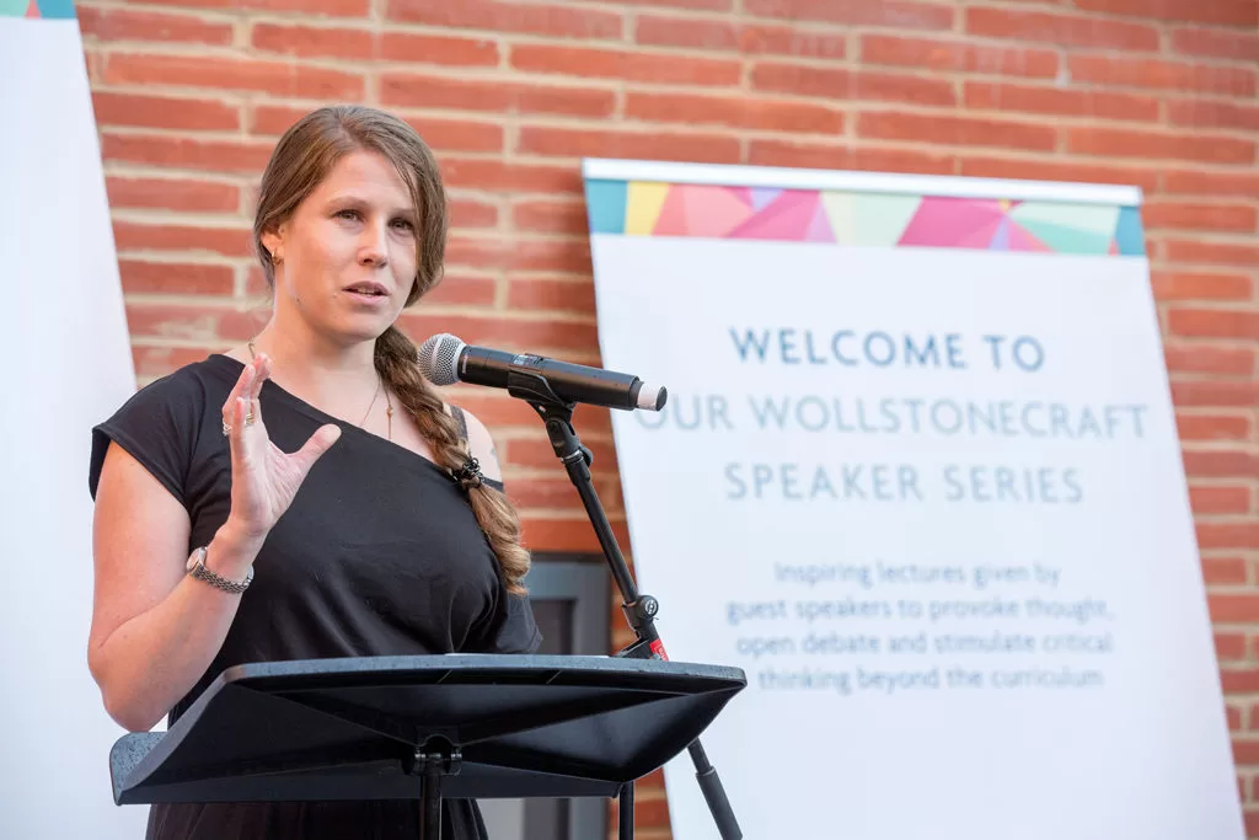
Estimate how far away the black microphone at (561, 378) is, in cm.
534.8
